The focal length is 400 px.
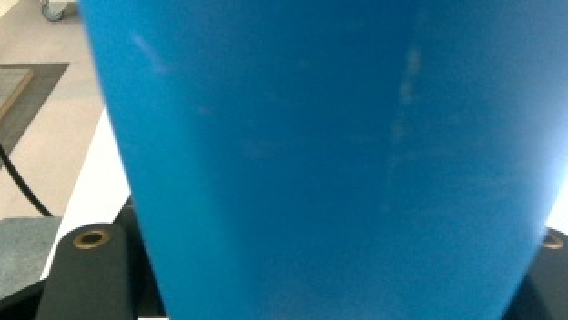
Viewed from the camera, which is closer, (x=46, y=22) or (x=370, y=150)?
(x=370, y=150)

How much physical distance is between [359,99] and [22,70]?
176.6 centimetres

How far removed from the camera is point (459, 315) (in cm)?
6.7

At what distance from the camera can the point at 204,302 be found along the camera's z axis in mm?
62

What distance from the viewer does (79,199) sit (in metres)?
0.22

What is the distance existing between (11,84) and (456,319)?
1688 mm

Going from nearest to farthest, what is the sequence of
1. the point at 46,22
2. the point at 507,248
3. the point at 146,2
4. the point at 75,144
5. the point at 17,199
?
the point at 146,2 → the point at 507,248 → the point at 17,199 → the point at 75,144 → the point at 46,22

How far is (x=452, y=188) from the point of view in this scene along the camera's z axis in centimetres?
4.9

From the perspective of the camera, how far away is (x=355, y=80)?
39 mm

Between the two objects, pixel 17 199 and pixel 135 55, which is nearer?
pixel 135 55

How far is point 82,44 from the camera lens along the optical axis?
5.298 feet

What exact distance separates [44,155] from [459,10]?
1335 mm

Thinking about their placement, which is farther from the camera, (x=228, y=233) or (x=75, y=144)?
(x=75, y=144)

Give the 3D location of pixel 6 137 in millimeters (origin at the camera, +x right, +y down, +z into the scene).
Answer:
(-891, -72, 1198)

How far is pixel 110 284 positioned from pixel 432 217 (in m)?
0.05

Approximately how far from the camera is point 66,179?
1.08 m

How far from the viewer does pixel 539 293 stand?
0.07m

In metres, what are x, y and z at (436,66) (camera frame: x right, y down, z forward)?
(0.015, -0.009, 0.039)

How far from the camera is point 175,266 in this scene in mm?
59

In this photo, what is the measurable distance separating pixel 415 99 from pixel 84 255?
6.3 cm

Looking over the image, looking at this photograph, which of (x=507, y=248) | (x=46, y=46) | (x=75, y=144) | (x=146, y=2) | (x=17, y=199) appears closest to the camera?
(x=146, y=2)

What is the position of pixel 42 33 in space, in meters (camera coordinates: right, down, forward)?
(-1.089, -0.571, 1.681)
